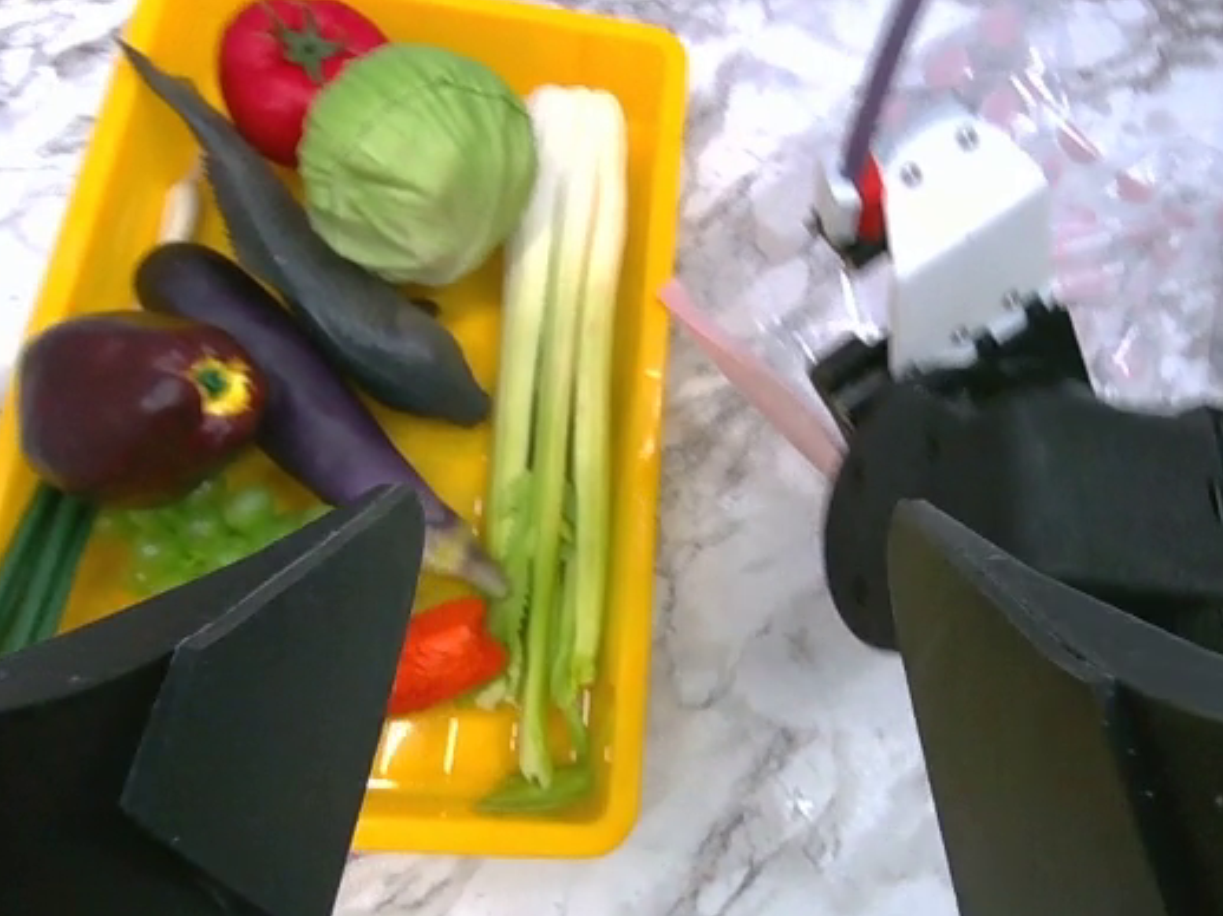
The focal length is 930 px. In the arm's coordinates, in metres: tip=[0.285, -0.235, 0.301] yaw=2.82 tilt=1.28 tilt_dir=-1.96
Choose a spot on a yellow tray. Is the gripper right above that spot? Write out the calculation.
Yellow tray: at (440, 761)
Spot straight below the gripper: (544, 686)
Error right in the image ≈ -0.040 m
Error up in the image ≈ -0.028 m
Image right, in the arm's axes = (cos(yaw), sin(yaw)) = (cos(2.82), sin(2.82)) = (-0.949, 0.316)
Image up, in the arm's axes = (-sin(yaw), cos(yaw)) = (-0.316, -0.949)
Move = error right × image right + error up × image up = -0.040 × (-0.949, 0.316) + (-0.028) × (-0.316, -0.949) = (0.047, 0.014) m
New position = tip + move = (0.285, -0.235) + (0.047, 0.014) = (0.332, -0.221) m
Length of the move = √(0.047² + 0.014²) = 0.049 m
Lined up (within 0.02 m)? 0.049 ≥ 0.02, so no
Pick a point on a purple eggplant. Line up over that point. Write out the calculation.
Purple eggplant: at (319, 433)
Spot straight below the gripper: (544, 686)
Error right in the image ≈ -0.097 m
Error up in the image ≈ 0.094 m
Image right, in the arm's axes = (cos(yaw), sin(yaw)) = (cos(2.82), sin(2.82)) = (-0.949, 0.316)
Image up, in the arm's axes = (-sin(yaw), cos(yaw)) = (-0.316, -0.949)
Move = error right × image right + error up × image up = -0.097 × (-0.949, 0.316) + 0.094 × (-0.316, -0.949) = (0.062, -0.120) m
New position = tip + move = (0.285, -0.235) + (0.062, -0.120) = (0.347, -0.355) m
Length of the move = √(0.062² + (-0.120)²) = 0.135 m
Lined up before the move (within 0.02 m)? 0.135 ≥ 0.02, so no
